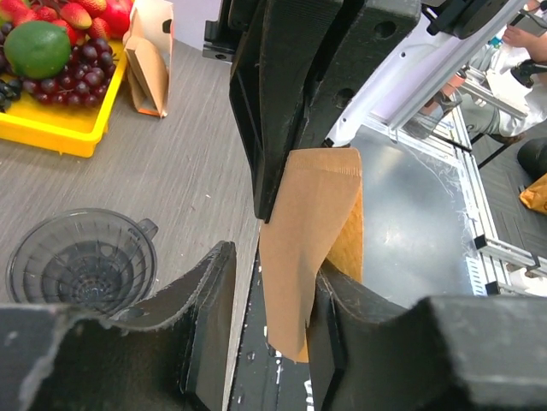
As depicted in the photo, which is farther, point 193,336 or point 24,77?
point 24,77

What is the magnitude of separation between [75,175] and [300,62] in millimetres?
455

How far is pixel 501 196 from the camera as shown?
2.523 meters

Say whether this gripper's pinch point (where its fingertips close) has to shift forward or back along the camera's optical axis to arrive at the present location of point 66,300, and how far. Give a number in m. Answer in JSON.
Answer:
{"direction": "forward", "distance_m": 0.145}

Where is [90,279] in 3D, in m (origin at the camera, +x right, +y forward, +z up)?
(-0.179, 0.323, -0.070)

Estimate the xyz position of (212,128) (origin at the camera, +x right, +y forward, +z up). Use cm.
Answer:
(-11.5, 62.3, 14.7)

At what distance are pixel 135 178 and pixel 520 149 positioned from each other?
360.4cm

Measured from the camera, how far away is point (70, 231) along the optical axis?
11.34 inches

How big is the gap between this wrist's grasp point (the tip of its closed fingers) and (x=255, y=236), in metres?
0.396

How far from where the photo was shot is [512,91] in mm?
1210

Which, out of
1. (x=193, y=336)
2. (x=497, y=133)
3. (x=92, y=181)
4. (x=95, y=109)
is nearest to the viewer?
(x=193, y=336)

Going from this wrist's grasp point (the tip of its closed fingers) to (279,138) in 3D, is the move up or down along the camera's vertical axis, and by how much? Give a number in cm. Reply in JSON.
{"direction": "up", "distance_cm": 5.0}

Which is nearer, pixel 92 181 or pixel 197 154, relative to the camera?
pixel 92 181

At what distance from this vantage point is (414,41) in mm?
390

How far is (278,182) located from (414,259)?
1.881ft

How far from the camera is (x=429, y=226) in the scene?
0.727m

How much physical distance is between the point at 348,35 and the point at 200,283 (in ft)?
0.314

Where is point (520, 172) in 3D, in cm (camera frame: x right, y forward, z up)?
(213.0, 287.5, 30.0)

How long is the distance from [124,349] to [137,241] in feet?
0.906

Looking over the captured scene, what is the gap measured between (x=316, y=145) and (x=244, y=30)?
0.193ft

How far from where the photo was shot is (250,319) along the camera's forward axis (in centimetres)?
47.1

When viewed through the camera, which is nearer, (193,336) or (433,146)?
(193,336)

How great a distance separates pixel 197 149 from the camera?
22.99 inches

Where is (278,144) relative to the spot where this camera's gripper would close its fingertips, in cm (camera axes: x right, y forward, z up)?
(0.5, 0.6, 4.7)

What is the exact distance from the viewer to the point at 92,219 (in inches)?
11.53

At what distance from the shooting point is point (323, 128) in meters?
0.152

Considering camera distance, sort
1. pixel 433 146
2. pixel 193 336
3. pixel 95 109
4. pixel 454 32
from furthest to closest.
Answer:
pixel 433 146
pixel 95 109
pixel 454 32
pixel 193 336
